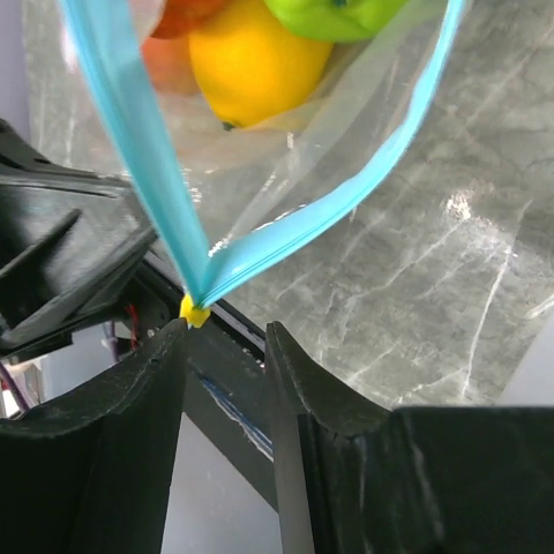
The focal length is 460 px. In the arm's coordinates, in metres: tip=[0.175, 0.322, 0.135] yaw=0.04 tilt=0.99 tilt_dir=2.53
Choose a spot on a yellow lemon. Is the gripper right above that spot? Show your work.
Yellow lemon: at (256, 69)
Spot straight below the gripper: (422, 258)
Error right in the picture ≈ -0.055 m
Error up in the picture ≈ 0.084 m
Picture right, in the arm's axes = (cos(yaw), sin(yaw)) = (cos(0.04), sin(0.04)) = (0.999, 0.040)
Picture up, in the arm's axes = (-sin(yaw), cos(yaw)) = (-0.040, 0.999)
Move = error right * picture right + error up * picture up = -0.055 * (0.999, 0.040) + 0.084 * (-0.040, 0.999) = (-0.058, 0.082) m
New position = tip + move = (0.175, 0.322) + (-0.058, 0.082) = (0.117, 0.404) m
Length of the move = sqrt((-0.058)^2 + 0.082^2) = 0.100 m
Lined up (within 0.02 m)? 0.100 >= 0.02, so no
